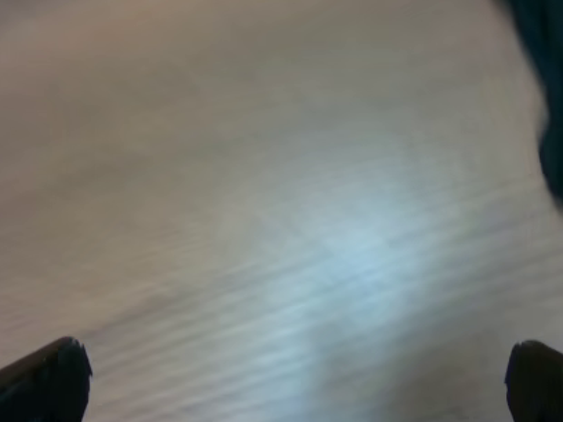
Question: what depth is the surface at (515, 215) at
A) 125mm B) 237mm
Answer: B

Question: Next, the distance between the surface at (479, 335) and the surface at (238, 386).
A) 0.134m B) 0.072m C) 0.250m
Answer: A

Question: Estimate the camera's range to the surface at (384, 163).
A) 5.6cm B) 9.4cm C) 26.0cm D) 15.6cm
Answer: C

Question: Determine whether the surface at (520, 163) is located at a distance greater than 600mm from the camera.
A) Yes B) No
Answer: B

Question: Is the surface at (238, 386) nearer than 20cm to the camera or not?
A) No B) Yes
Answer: A

